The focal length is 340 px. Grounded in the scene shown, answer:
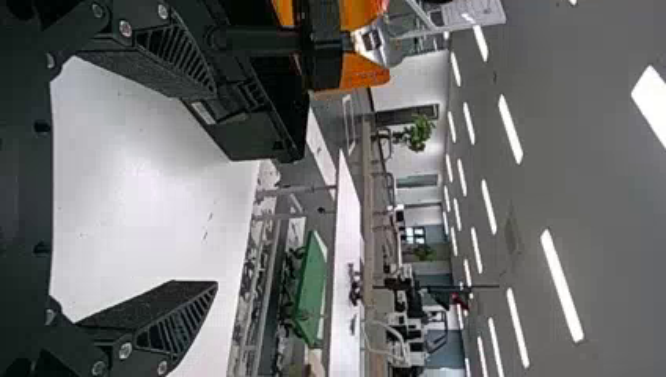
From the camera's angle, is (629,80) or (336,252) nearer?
(336,252)

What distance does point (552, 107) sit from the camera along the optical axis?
154.06 inches

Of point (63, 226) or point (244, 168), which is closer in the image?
point (63, 226)

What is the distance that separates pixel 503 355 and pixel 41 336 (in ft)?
27.322

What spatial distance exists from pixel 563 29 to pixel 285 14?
13.115ft

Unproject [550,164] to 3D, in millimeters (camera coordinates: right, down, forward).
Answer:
(2541, -275, 4059)

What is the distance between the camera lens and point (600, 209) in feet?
10.027

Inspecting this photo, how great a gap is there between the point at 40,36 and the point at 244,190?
2.049 feet

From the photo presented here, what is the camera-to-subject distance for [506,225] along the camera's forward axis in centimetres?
604.9

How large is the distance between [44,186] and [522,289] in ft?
21.263

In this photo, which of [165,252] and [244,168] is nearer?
[165,252]

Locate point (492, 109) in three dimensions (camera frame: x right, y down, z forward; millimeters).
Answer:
(2882, -1458, 6355)

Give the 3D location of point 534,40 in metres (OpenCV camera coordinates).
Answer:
(2.451, -1.836, 4.219)

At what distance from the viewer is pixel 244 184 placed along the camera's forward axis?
711mm

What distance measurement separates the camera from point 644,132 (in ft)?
7.997

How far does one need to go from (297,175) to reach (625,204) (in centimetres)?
285.3

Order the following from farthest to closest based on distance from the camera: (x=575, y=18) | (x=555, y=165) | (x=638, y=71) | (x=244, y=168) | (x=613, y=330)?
(x=555, y=165), (x=575, y=18), (x=613, y=330), (x=638, y=71), (x=244, y=168)

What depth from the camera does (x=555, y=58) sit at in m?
3.734

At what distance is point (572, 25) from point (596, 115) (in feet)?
3.273

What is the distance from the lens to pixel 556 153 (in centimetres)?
387.8

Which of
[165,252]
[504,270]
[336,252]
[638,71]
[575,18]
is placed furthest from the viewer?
[504,270]

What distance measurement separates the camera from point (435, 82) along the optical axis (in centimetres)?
940.4

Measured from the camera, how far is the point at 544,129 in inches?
164.96
